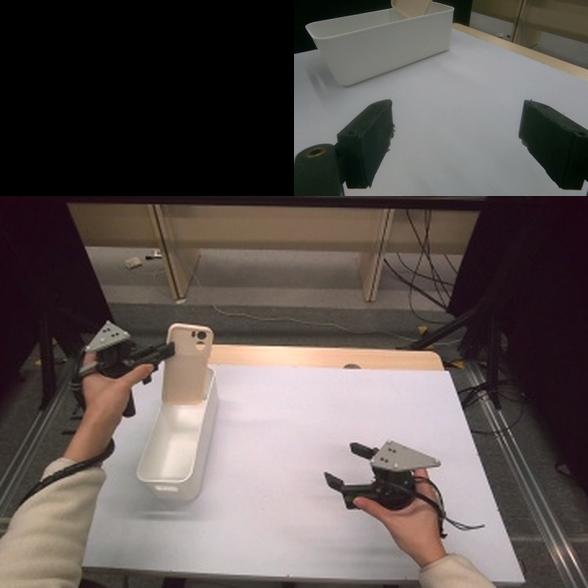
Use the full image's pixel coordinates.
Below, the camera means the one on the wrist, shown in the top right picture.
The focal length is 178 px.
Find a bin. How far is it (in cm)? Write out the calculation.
Location: (382, 45)
Edge pixels: (322, 56), (452, 20)
Size in the image = √((452 − 322)² + (56 − 20)²) = 135 px
Actual size ≈ 25.7 cm
Distance from the camera = focal length × actual size / size in the image = 178 × 25.7 / 135 = 33.9 cm
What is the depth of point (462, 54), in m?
0.411
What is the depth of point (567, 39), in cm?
185.4
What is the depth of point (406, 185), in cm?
18.6
